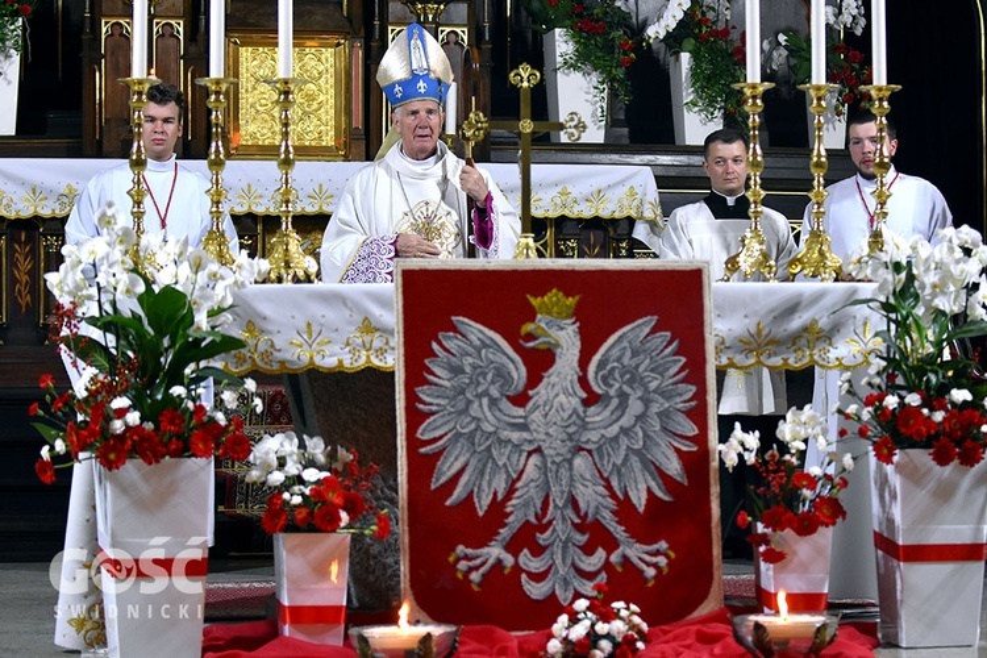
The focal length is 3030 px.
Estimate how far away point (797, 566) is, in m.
8.201
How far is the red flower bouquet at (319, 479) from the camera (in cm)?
792.7
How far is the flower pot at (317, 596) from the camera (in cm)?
795.5
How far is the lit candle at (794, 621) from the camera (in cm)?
736.6
